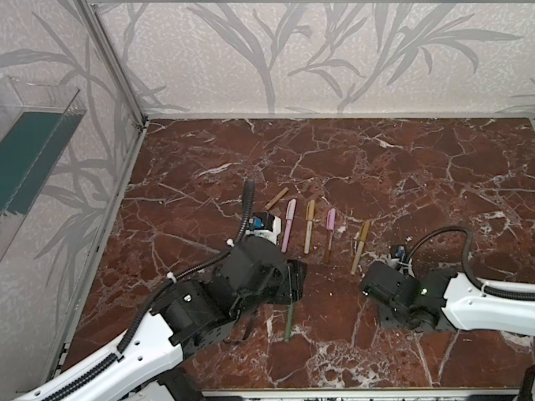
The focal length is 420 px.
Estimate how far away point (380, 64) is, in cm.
115.2
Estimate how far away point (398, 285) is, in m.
0.673
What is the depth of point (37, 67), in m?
0.849
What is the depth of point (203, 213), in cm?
103.7
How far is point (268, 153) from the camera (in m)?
1.160
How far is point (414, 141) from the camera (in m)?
1.187
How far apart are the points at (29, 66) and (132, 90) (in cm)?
36.2
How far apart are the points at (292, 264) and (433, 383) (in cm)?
37.1
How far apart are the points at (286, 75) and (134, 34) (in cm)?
39.6
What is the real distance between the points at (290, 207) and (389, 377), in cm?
42.6
